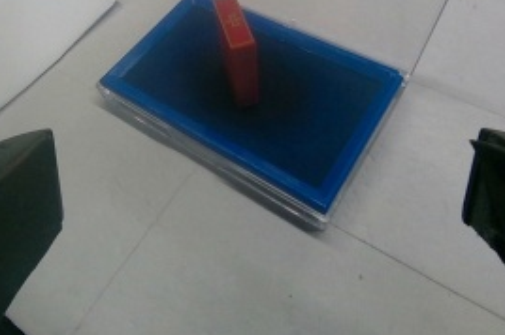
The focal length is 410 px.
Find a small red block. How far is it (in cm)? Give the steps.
Pixel: (240, 49)
Endpoints: (224, 52), (257, 46)
Size in pixels = √((257 − 224)² + (52 − 46)²) = 34 px
True size ≈ 1.4 cm
Depth = focal length × true size / size in pixels = 410 × 1.4 / 34 = 16.9 cm
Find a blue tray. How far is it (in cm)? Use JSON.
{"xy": [347, 162], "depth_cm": 17.7}
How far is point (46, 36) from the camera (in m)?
0.26
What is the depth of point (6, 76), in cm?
24.8
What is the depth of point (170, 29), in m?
0.23
